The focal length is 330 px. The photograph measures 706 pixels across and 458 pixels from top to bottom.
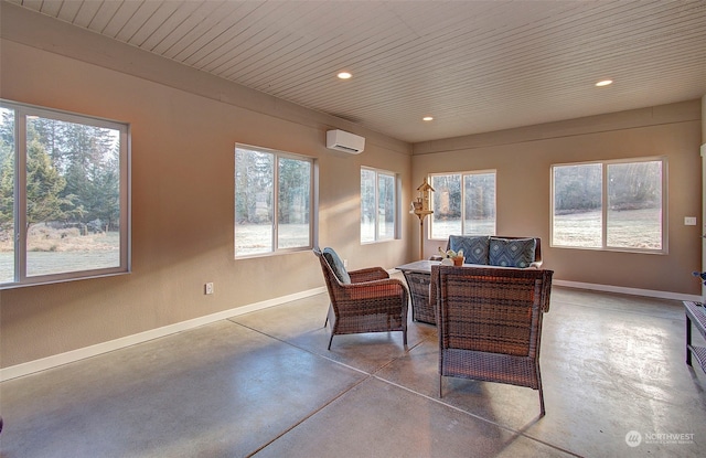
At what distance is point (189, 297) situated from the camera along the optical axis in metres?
3.61

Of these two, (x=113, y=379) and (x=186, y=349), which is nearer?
(x=113, y=379)

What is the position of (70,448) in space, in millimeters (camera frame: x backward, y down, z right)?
(-1762, 1186, -1529)

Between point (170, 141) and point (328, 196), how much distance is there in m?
2.43

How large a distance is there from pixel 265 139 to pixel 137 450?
3531 millimetres

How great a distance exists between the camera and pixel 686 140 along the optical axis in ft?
15.3

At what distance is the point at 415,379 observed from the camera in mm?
2482

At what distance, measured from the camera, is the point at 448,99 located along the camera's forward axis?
452 cm

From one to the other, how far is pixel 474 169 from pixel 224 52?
16.4ft

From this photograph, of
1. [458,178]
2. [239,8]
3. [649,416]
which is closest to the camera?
[649,416]

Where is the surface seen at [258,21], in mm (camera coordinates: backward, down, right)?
(-2674, -1701, -773)

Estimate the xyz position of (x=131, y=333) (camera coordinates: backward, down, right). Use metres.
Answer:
(-3.17, 1.02, -2.15)

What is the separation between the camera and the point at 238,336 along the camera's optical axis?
3389 millimetres

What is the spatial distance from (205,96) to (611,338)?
16.5ft

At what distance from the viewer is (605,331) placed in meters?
3.47

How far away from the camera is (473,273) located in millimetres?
2104

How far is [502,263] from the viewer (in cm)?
476

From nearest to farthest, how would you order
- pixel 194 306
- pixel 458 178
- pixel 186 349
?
pixel 186 349 < pixel 194 306 < pixel 458 178

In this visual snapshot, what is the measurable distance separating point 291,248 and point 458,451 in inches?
142

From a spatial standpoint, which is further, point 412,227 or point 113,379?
point 412,227

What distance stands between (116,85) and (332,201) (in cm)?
311

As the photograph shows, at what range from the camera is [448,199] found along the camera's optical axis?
23.0ft

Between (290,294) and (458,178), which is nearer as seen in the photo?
(290,294)
